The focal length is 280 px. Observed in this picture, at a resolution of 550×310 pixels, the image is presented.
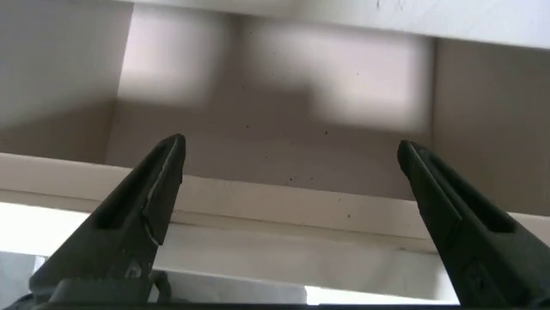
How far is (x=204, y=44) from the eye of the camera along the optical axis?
0.313 metres

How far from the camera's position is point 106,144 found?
29.9cm

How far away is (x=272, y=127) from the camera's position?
29.9 cm

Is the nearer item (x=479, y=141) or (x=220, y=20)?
(x=479, y=141)

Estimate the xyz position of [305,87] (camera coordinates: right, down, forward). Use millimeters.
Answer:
(34, -73, 304)

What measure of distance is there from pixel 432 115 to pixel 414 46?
0.080m

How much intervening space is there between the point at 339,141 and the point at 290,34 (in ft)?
0.433

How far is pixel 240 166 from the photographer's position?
0.296 m

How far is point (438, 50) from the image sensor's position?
30.5cm

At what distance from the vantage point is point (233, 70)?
31.1 centimetres

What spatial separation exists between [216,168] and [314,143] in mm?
106

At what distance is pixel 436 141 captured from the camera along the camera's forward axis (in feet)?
0.955

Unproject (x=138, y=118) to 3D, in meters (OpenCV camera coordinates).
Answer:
(-0.146, -0.039, 0.302)

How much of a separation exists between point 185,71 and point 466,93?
28.3cm

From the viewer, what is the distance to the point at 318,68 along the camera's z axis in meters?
0.308

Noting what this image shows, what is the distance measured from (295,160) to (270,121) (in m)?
0.049

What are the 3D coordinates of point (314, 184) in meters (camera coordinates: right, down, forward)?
(0.041, 0.030, 0.287)

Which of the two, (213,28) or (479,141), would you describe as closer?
(479,141)

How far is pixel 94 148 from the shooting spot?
0.282m

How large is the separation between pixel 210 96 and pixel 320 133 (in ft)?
0.413
